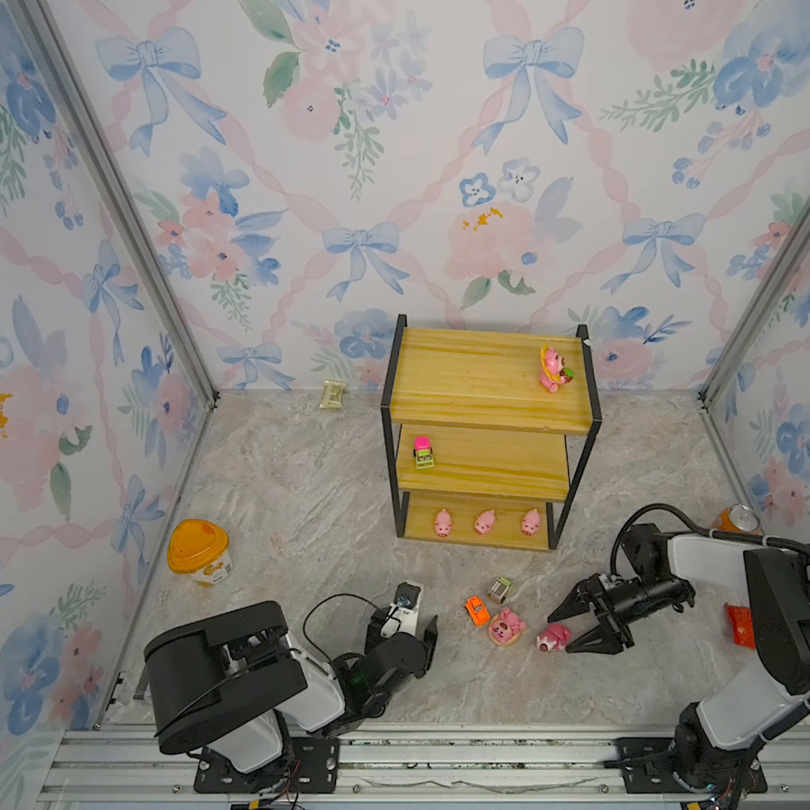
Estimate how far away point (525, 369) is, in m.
0.779
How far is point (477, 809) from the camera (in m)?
0.725
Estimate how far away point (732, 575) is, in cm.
58.8
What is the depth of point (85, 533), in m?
0.827
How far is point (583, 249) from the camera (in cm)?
98.2
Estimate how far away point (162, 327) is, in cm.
107.2
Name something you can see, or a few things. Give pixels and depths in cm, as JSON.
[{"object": "pink bear sunflower toy", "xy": [554, 373], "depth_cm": 72.4}, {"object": "pink green toy car", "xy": [423, 451], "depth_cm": 86.0}, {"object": "green box toy truck", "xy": [502, 585], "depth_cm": 89.9}, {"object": "pink bear donut toy", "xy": [505, 628], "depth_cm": 85.5}, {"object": "orange toy truck", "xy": [480, 615], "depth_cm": 88.1}, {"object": "wooden three-tier shelf", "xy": [489, 432], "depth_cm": 72.0}]
